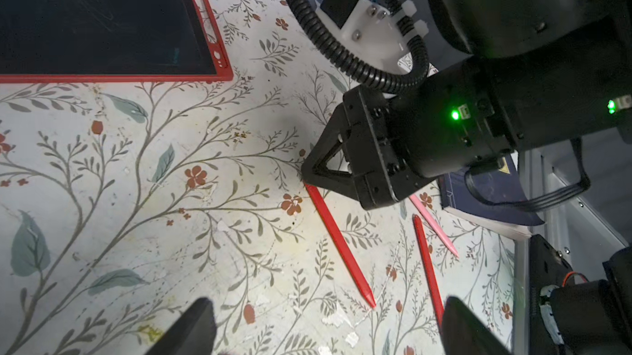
Operator: State the distance between the gripper fingertips and the red stylus at (333, 230). Use a full sentence.
Robot: The gap from the gripper tips to the red stylus at (333, 230) is around 16.0 centimeters.
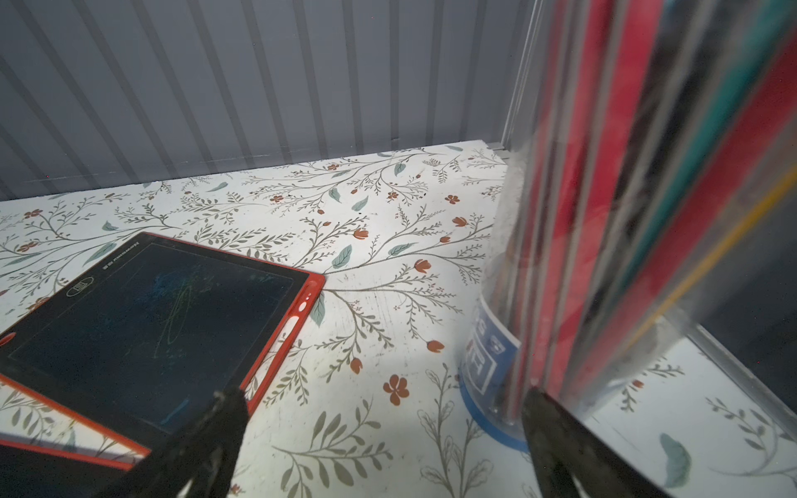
Operator: State the distance between the gripper fingertips and the tablet at (162, 329). Use a full sentence.
Robot: The gap from the gripper tips to the tablet at (162, 329) is around 20.4 centimeters.
